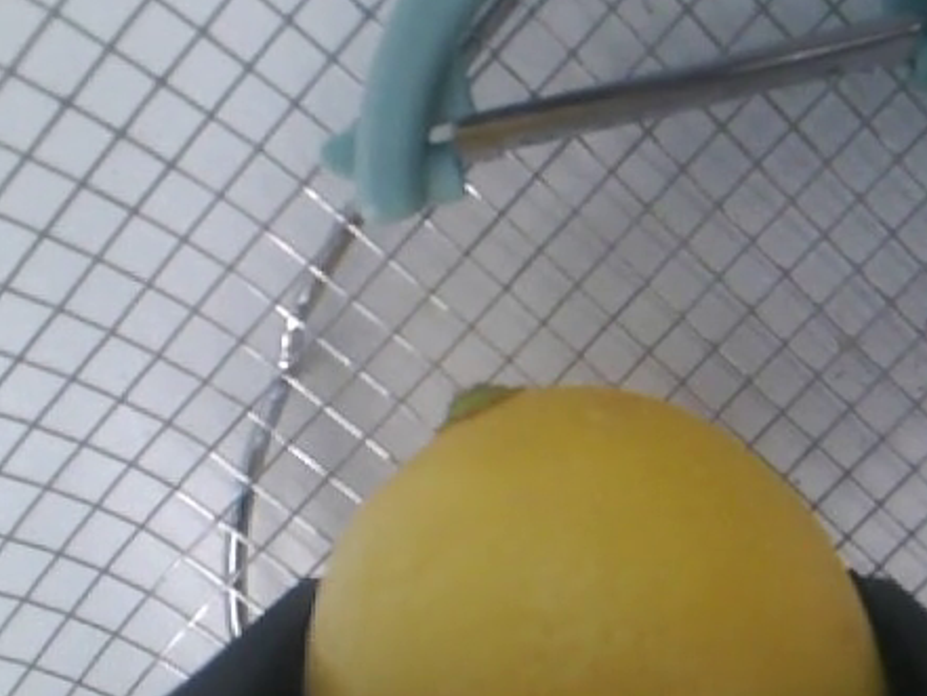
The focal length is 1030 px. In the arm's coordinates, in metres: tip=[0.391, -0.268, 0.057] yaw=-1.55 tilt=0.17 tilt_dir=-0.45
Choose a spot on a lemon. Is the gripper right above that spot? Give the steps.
Lemon: at (595, 654)
Where the gripper would land: (597, 651)
Gap right in the picture: about -0.004 m
Gap up in the picture: about 0.018 m
Picture right, in the arm's axes = (cos(yaw), sin(yaw)) = (cos(-1.55), sin(-1.55)) = (0.021, -1.000)
Picture up, in the arm's axes = (-sin(yaw), cos(yaw)) = (1.000, 0.021)
Move = gap right * picture right + gap up * picture up = -0.004 * (0.021, -1.000) + 0.018 * (1.000, 0.021) = (0.018, 0.004) m
New position = tip + move = (0.391, -0.268) + (0.018, 0.004) = (0.409, -0.264) m
Distance to move = sqrt(0.018^2 + 0.004^2) = 0.018 m
Lined up (within 0.02 m)? 0.018 < 0.02, so yes
